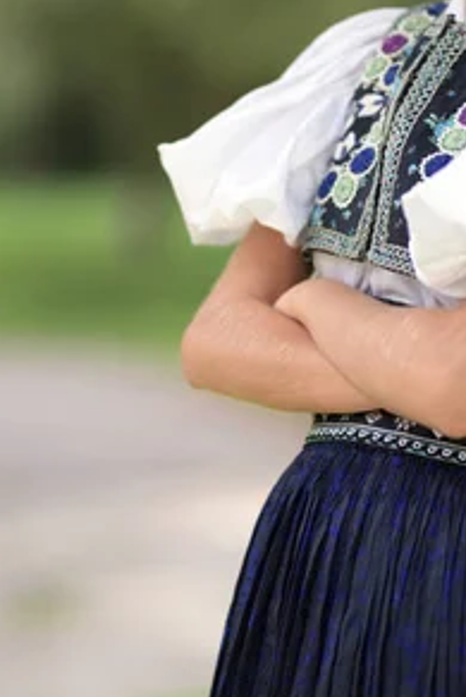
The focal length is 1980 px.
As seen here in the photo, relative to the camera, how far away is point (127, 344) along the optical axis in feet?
52.1

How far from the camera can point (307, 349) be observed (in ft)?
6.77

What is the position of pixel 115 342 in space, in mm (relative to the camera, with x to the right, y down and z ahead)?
(-942, -50, 16029)

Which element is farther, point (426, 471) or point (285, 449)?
point (285, 449)

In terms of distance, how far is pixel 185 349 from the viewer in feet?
7.29

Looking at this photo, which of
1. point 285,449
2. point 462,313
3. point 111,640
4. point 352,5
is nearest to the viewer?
point 462,313

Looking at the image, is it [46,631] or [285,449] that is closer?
[46,631]

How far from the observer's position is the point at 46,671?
623 cm

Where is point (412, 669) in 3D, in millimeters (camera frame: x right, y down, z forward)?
(180, 321, 1998)

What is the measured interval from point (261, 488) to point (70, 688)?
351 centimetres

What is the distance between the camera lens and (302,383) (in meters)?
2.07

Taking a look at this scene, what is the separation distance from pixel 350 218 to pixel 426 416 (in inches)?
11.4

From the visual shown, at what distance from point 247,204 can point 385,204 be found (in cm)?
19

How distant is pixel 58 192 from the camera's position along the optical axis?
134 feet

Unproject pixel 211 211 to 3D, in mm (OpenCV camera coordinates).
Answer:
(-24, -155, 2232)

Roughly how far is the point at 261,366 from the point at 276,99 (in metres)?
0.34

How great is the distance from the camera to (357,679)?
79.9 inches

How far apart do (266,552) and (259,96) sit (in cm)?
52

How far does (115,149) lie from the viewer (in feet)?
62.3

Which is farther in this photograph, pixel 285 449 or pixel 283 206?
pixel 285 449

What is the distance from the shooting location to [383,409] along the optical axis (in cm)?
208

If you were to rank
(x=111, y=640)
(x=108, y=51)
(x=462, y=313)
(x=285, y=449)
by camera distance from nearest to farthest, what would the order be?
(x=462, y=313) < (x=111, y=640) < (x=285, y=449) < (x=108, y=51)

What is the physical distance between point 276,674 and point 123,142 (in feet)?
53.8
